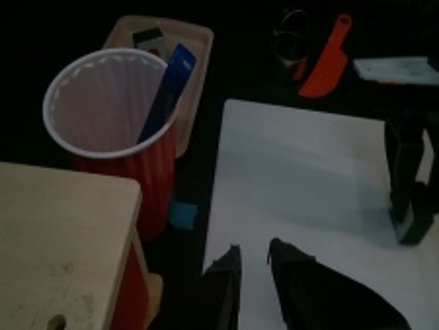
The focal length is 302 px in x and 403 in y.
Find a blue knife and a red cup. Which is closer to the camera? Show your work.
Blue knife: pixel (180, 78), depth ≈ 18.2 cm
Red cup: pixel (110, 110), depth ≈ 28.2 cm
Depths: 18.2 < 28.2
Answer: blue knife
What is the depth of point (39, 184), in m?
0.193
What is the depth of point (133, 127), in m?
0.298
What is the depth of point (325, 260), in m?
0.303
